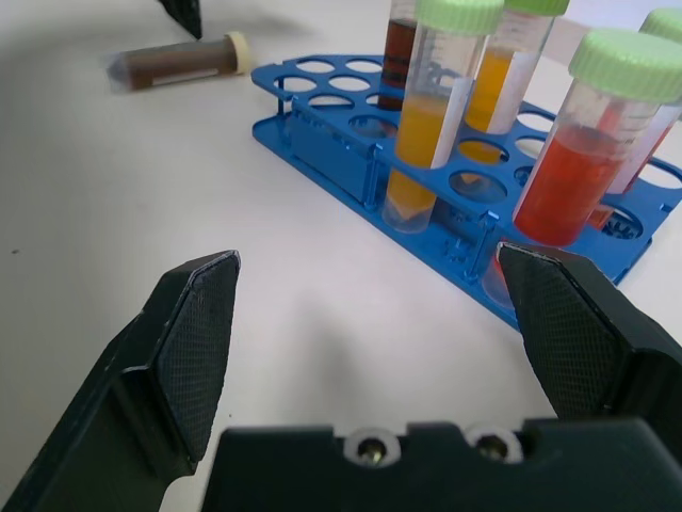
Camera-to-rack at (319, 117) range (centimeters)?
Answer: approximately 23.8 cm
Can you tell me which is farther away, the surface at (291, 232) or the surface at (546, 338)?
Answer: the surface at (291, 232)
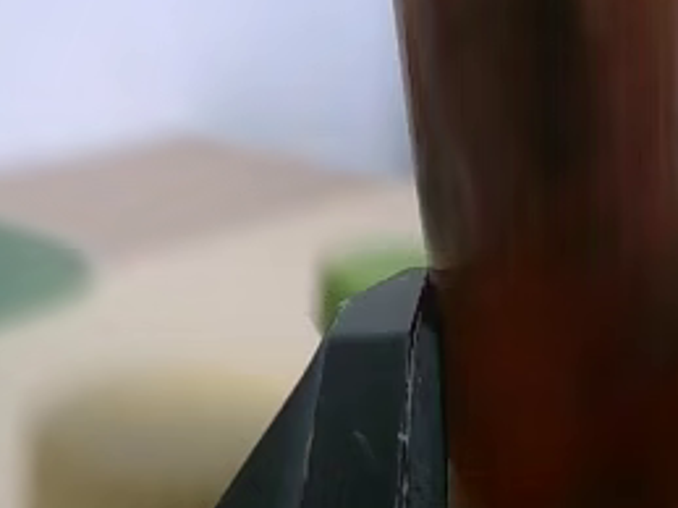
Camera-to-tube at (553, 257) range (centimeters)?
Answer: approximately 7.8 cm
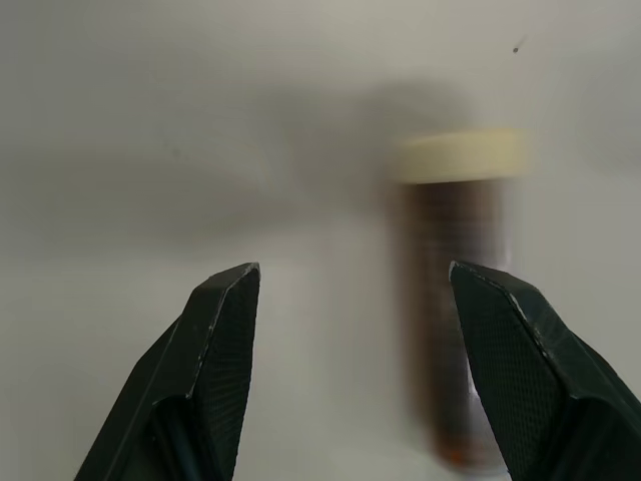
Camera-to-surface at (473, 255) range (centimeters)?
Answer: approximately 13.2 cm
